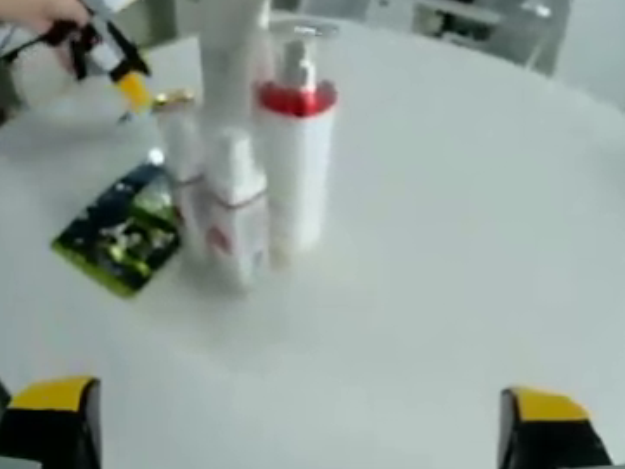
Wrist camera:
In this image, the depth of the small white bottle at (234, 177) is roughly 189 mm.
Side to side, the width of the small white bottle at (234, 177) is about 32 mm.
